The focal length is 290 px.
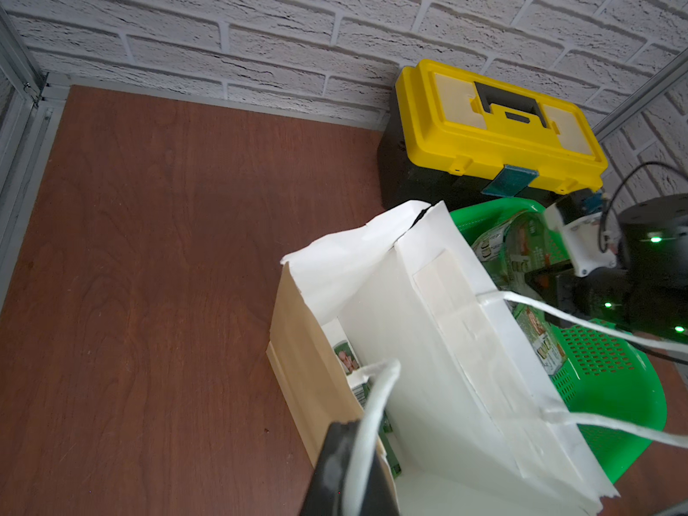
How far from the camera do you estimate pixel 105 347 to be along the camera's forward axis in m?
0.344

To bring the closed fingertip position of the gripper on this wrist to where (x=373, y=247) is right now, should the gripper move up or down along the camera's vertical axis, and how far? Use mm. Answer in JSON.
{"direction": "up", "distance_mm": 60}

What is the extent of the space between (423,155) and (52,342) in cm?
50.2

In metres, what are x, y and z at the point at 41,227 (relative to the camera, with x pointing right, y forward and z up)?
(-0.388, 0.381, 0.037)

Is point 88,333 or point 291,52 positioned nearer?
point 88,333

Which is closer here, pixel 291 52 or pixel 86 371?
pixel 86 371

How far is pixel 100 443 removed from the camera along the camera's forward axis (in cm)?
30.8

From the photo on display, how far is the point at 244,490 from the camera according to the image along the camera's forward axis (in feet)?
1.057

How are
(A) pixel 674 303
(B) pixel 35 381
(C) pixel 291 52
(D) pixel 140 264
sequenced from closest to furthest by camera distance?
(A) pixel 674 303 → (B) pixel 35 381 → (D) pixel 140 264 → (C) pixel 291 52

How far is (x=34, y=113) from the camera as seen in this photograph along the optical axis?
46.1 centimetres

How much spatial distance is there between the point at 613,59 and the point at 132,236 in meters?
0.936

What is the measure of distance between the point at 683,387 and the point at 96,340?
1029 mm

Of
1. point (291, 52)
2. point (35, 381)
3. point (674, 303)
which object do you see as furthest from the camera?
point (291, 52)

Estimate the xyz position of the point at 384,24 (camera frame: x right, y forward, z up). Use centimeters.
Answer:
(6.8, 48.8, 36.7)

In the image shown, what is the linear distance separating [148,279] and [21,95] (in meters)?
0.359

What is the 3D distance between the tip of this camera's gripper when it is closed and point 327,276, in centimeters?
16.8

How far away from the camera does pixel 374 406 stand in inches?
3.65

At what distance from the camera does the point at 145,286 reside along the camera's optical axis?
15.04 inches

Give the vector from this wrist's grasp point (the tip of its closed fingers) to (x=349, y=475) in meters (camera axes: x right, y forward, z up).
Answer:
(-0.001, -0.025, 0.002)

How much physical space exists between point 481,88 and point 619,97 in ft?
1.643

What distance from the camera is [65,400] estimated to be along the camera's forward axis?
315mm

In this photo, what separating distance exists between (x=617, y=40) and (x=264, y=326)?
32.15 inches

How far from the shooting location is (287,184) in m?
0.507

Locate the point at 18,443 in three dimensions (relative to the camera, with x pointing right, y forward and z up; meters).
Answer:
(-0.325, 0.293, -0.174)

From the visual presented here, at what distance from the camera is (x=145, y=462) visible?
0.311m

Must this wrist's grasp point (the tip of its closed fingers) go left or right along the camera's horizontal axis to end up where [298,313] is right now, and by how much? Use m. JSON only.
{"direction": "left", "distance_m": 0.036}

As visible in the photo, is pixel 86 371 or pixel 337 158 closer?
pixel 86 371
